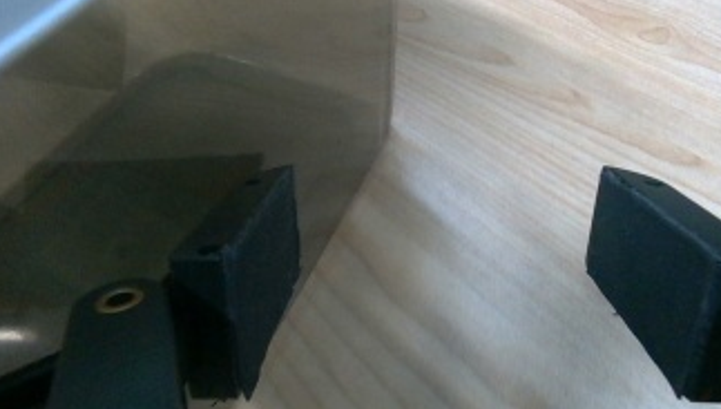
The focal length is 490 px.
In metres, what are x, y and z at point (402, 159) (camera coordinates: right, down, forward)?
(0.016, -0.017, 0.182)

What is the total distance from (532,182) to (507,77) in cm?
5.6

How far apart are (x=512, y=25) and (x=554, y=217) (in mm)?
106

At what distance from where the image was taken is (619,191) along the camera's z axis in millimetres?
91

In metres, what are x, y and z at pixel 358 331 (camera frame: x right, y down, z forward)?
(0.000, 0.038, 0.148)

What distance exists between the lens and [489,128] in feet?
0.61

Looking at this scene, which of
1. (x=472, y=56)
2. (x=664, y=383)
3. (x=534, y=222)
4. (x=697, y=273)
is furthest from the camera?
(x=472, y=56)

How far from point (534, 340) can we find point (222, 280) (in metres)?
0.10

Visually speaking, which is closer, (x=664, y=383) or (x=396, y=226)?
(x=664, y=383)

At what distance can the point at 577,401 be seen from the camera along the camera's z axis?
129 mm

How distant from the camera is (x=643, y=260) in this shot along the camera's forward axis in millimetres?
84

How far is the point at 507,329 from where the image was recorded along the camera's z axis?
0.466ft

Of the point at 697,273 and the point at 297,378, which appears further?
the point at 297,378

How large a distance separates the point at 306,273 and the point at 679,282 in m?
0.11

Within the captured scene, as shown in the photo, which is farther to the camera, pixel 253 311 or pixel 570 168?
pixel 570 168

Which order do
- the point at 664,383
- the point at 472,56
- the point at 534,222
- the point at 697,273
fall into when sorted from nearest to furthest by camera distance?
the point at 697,273, the point at 664,383, the point at 534,222, the point at 472,56

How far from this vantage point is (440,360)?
0.14 meters

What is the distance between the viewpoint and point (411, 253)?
160mm

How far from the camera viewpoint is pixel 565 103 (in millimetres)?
188

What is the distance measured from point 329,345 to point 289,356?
12 millimetres

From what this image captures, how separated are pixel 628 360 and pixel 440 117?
0.352ft

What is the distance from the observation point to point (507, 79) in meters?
0.20

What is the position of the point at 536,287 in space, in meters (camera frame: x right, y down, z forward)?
(0.055, 0.026, 0.148)
